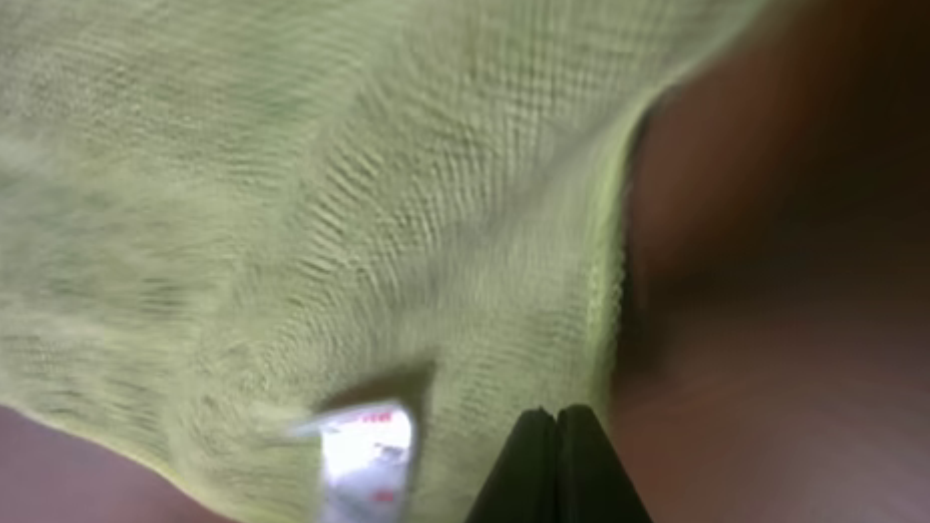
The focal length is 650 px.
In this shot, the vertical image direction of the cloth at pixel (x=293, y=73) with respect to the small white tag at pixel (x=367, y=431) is up.
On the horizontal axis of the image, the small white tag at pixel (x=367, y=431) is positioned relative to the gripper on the left.
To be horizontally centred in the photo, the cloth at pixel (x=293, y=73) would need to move right.
